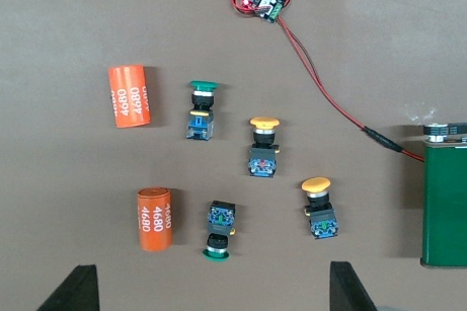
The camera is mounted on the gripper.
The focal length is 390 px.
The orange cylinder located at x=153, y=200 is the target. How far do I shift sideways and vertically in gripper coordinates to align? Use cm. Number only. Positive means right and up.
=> [-10.9, -7.3]
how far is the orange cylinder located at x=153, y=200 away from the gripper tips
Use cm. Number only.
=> 38.6
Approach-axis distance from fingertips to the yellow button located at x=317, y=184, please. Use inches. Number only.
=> 14.2
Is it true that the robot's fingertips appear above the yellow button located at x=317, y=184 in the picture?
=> no
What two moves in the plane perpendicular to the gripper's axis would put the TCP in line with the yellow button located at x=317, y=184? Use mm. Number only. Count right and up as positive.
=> [+112, -52]
